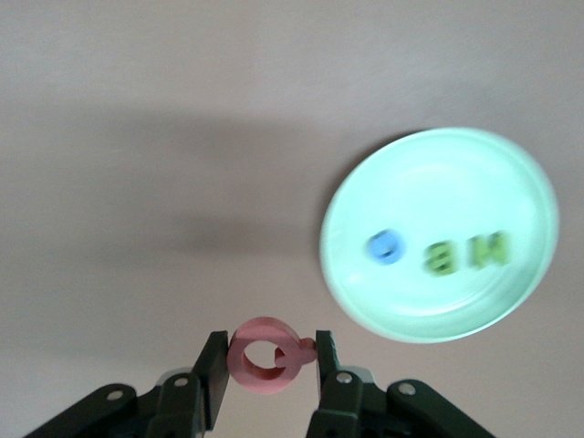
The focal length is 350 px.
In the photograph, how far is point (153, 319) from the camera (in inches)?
14.63

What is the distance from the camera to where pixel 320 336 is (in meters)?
0.148

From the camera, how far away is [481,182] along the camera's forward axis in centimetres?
31.1

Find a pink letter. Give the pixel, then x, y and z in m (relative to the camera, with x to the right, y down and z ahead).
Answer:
(265, 357), at (-0.030, 0.147, 0.379)

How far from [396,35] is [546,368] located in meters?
0.365

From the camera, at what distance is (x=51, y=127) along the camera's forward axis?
31.7 centimetres

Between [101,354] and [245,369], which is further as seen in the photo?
[101,354]

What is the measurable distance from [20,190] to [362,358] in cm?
38.1

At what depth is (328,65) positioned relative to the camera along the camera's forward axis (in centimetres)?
29.2

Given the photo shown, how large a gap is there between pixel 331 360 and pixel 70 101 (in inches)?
12.55

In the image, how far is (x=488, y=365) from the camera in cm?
37.0

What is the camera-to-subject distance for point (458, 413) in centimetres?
9.6

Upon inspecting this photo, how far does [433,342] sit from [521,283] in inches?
4.09

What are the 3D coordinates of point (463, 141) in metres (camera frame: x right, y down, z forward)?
(0.141, -0.065, 0.292)

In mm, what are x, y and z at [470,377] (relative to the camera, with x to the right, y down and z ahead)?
(189, 168, 375)

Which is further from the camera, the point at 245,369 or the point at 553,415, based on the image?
the point at 553,415

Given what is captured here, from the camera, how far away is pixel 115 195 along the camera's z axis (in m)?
0.333

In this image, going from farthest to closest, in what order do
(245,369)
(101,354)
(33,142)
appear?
(101,354) → (33,142) → (245,369)
